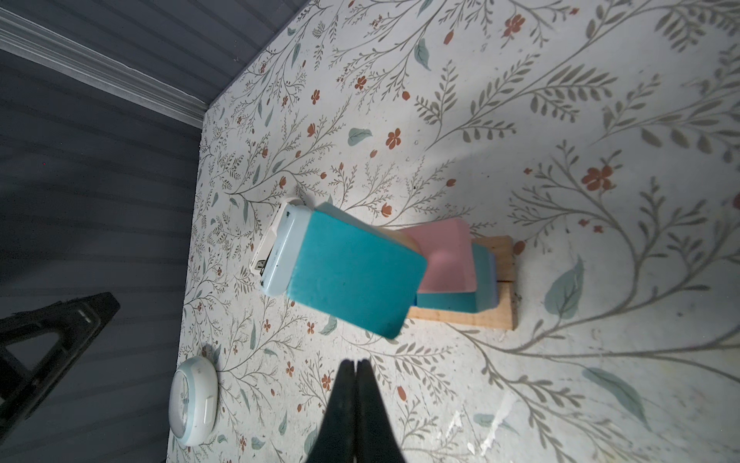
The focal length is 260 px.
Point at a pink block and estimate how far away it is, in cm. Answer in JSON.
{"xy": [443, 238], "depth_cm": 11.4}
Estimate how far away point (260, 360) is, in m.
0.322
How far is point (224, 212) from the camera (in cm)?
44.9
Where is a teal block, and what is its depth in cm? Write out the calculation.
Location: (358, 275)
Opposite edges: (300, 248), (415, 295)
Apparent size = sqrt((415 - 300)^2 + (295 - 248)^2) = 124 px
Actual size: about 4.0 cm
Depth = focal length * actual size / apparent size = 260 * 4.0 / 124 = 8.4 cm
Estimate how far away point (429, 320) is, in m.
0.189
